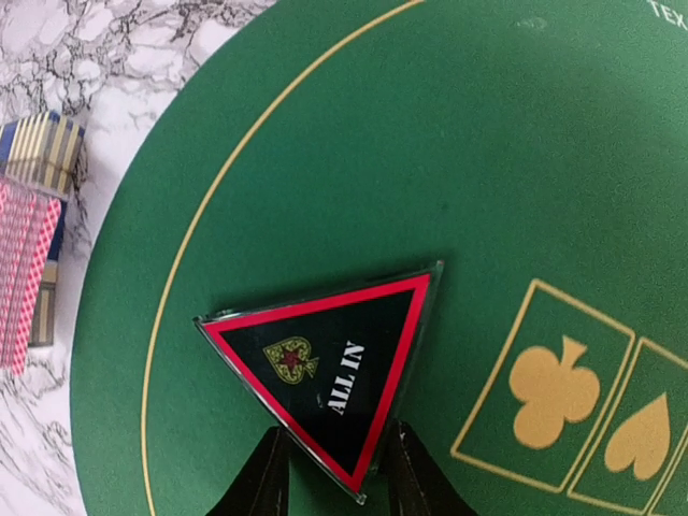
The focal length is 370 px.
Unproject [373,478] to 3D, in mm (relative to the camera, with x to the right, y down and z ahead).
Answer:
(11, 64, 93)

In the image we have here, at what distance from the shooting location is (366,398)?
9.0 centimetres

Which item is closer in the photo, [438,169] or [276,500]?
[276,500]

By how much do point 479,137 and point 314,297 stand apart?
0.223 feet

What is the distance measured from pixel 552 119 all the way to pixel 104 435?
18.8cm

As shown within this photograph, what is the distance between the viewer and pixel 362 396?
90 mm

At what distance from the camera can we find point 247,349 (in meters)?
0.09

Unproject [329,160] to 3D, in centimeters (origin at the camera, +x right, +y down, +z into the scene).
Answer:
(-0.2, -2.8, 10.7)

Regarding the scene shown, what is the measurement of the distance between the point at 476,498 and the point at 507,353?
0.05 meters

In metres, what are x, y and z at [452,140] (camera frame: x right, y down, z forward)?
(0.035, -0.034, 0.103)

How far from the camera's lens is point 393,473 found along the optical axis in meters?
0.09

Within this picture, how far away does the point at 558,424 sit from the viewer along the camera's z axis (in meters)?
0.09

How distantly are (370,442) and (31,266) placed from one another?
0.381 ft

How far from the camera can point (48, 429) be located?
0.360 ft

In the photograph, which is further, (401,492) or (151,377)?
(151,377)

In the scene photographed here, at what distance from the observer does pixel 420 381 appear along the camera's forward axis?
0.10 meters

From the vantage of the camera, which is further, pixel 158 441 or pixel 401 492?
pixel 158 441

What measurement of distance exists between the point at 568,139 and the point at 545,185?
0.065 ft

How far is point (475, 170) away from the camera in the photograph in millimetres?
101

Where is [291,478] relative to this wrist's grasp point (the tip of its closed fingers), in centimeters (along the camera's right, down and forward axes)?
(-1.4, 1.5, 0.3)

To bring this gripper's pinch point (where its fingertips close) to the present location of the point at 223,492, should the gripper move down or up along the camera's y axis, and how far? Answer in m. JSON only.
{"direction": "down", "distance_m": 0.024}

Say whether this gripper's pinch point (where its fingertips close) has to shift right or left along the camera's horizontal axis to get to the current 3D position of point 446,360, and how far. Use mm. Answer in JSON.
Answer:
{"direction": "right", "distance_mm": 29}

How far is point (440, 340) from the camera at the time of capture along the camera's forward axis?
0.317ft

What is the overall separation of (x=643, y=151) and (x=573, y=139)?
1.23 inches

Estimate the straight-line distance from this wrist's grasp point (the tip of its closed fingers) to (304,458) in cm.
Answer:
1.3
